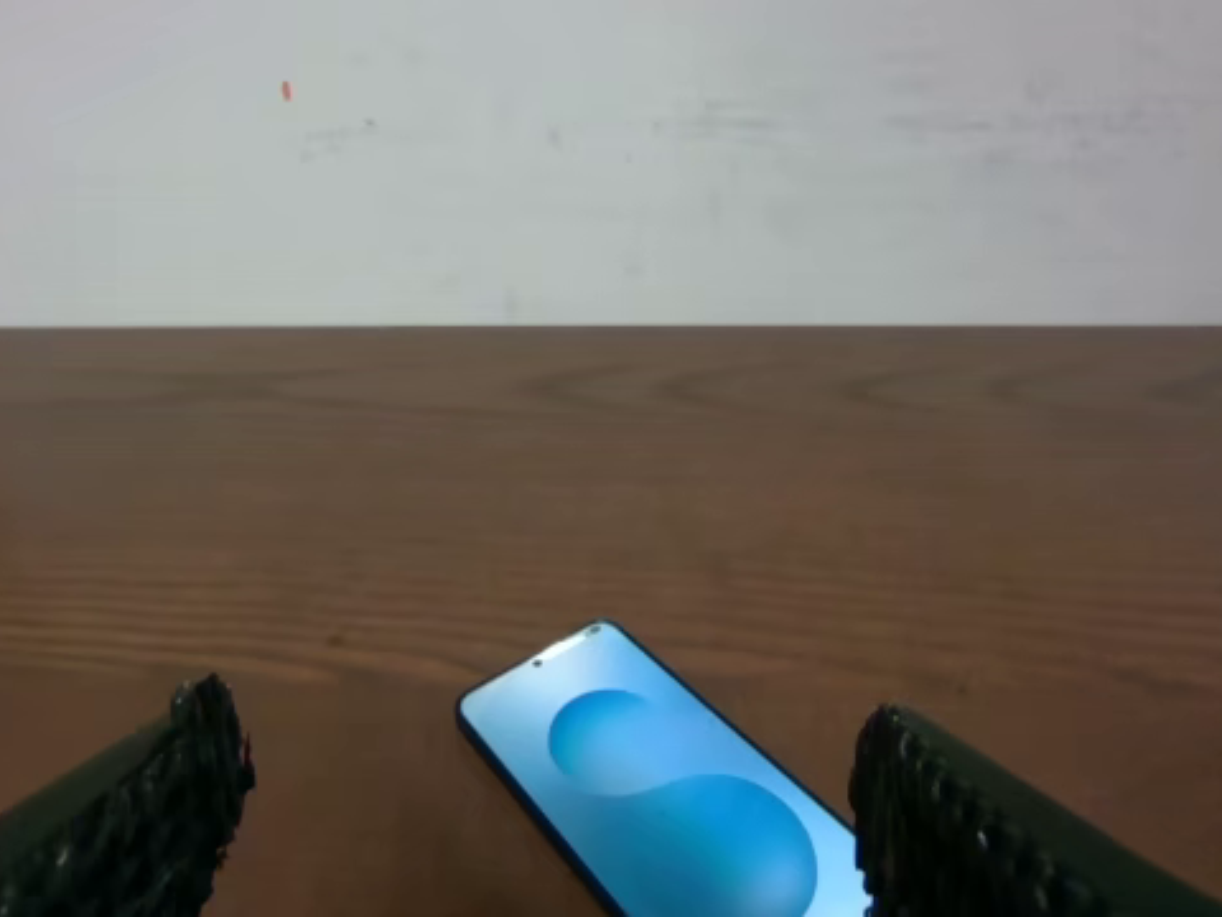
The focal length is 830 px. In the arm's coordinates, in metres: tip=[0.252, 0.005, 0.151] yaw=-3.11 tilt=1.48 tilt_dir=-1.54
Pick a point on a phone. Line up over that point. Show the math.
Phone: at (691, 831)
Going straight down, the gripper lands: below the picture
Gap right in the picture ≈ 0.042 m
Gap up in the picture ≈ 0.096 m
Picture right, in the arm's axes = (cos(yaw), sin(yaw)) = (cos(-3.11), sin(-3.11)) = (-1.000, -0.032)
Picture up, in the arm's axes = (-sin(yaw), cos(yaw)) = (0.032, -1.000)
Move = gap right * picture right + gap up * picture up = 0.042 * (-1.000, -0.032) + 0.096 * (0.032, -1.000) = (-0.039, -0.097) m
Goal = tip + move = (0.252, 0.005) + (-0.039, -0.097) = (0.213, -0.092) m
Length of the move = sqrt((-0.039)^2 + (-0.097)^2) = 0.105 m
Lined up to begin with (within 0.02 m)? 0.105 >= 0.02, so no
